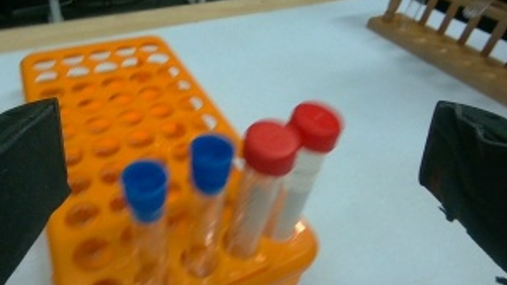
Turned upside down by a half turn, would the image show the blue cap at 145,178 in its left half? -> No.
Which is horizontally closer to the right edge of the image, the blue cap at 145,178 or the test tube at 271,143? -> The test tube.
